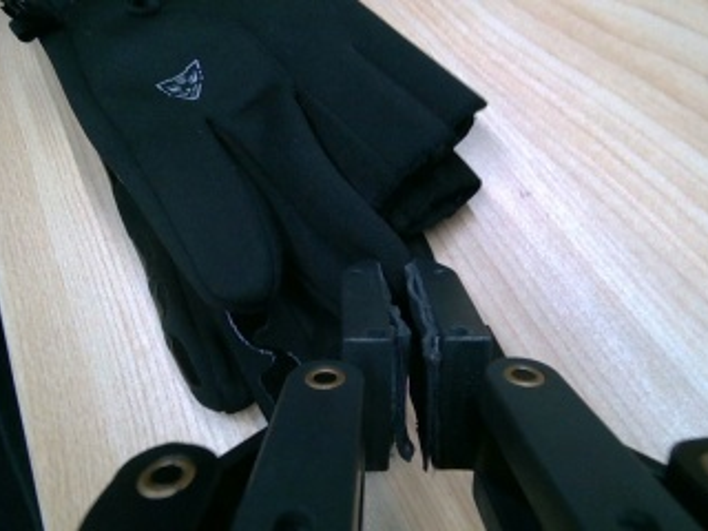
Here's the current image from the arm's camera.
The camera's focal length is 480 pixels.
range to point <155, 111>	0.16 meters.
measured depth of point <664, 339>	0.12 meters.
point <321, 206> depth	0.12 meters.
